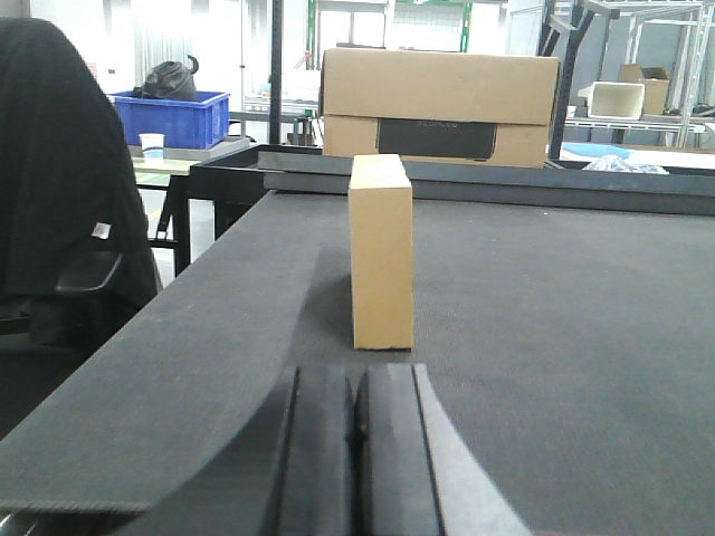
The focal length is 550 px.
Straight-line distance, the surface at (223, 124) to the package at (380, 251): 1735 millimeters.
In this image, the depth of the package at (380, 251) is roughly 481 millimeters.
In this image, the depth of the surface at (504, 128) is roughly 1133 millimeters.
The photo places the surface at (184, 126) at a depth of 1776 millimeters.
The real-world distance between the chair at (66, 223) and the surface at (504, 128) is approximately 891 millimeters.
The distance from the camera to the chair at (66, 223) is 1080 millimeters.
